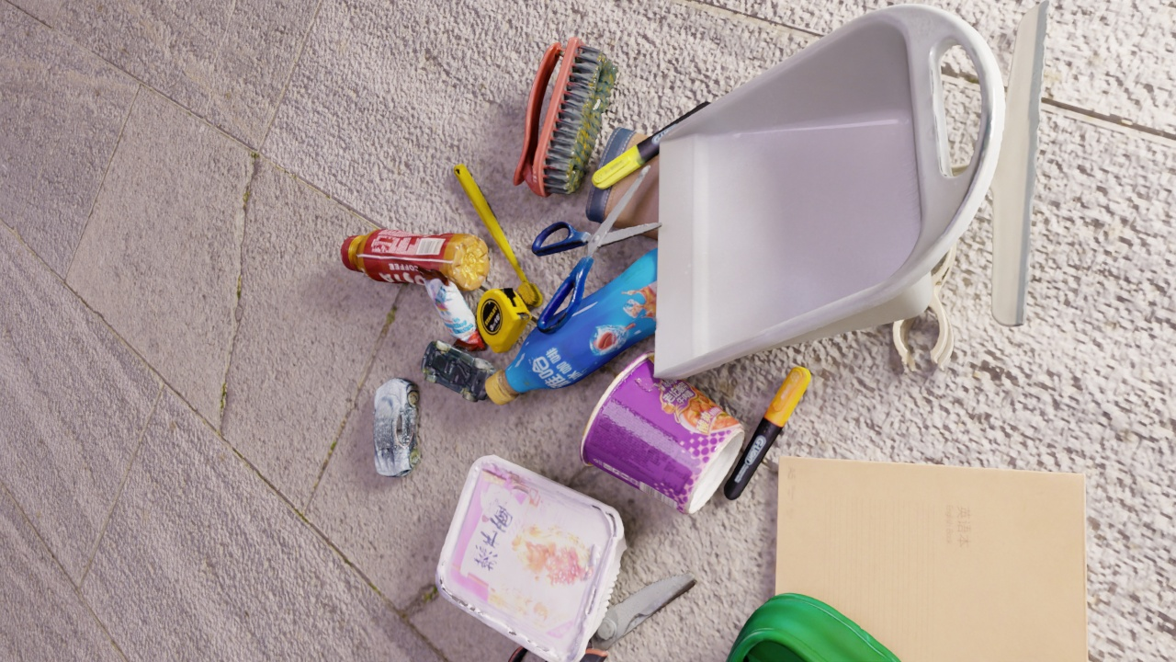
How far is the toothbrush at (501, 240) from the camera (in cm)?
85.5
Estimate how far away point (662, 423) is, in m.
0.631
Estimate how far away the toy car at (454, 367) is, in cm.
84.5
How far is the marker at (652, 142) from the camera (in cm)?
73.3
